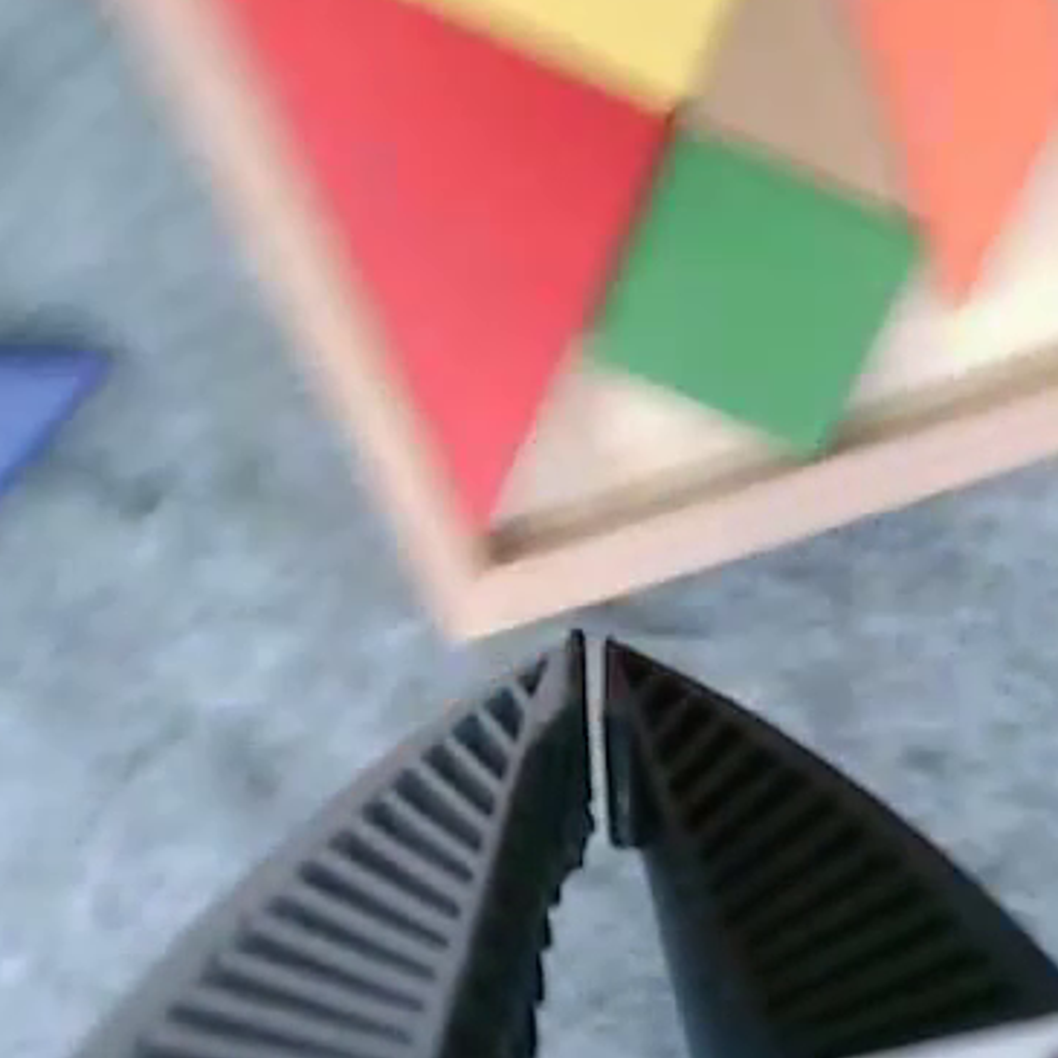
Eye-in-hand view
How far away does the green square at [757, 288] sit from the point where this was shot?
a: 36 cm b: 18 cm
=> b
I want to know how far the red triangle at [479, 178] is from the camera.
a: 33 cm b: 17 cm c: 9 cm
=> b
To pick up the green square at [757, 288], how wide is it across?
a: 4 cm b: 6 cm c: 21 cm d: 12 cm
=> a
Compute the norm of the vector from the red triangle at [479, 178] to the green square at [757, 288]. Roughly is fine.
=> 4 cm
